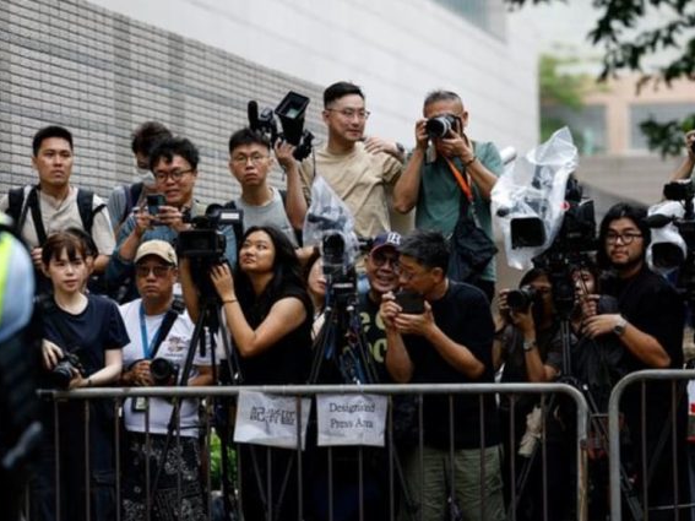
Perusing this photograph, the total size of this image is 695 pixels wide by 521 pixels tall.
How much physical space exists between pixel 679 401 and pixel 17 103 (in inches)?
194

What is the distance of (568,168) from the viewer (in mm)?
11033

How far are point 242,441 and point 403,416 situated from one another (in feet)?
2.59

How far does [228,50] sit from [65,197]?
17.7 ft

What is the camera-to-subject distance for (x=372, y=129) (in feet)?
67.5

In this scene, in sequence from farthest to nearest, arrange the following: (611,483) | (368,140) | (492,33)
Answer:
1. (492,33)
2. (368,140)
3. (611,483)

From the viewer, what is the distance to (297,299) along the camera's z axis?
34.5ft

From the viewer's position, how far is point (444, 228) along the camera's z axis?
38.5 feet

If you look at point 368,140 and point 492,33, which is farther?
point 492,33

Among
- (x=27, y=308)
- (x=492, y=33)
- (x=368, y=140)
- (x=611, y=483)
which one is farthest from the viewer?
(x=492, y=33)

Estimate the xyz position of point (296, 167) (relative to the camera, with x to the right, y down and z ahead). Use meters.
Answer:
(-0.28, -0.50, 11.58)

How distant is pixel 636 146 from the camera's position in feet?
258

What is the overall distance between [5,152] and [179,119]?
2.82 metres

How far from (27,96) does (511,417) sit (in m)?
4.67

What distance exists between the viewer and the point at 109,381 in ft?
34.4

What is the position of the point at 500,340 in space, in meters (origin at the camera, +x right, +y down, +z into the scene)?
(0.83, 0.43, 11.57)

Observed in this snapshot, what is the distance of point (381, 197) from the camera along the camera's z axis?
1212 cm

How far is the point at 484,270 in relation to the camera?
38.3 ft

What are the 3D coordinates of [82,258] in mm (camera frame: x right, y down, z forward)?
(-1298, -12, 10531)

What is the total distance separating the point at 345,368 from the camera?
420 inches

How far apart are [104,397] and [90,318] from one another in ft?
1.64
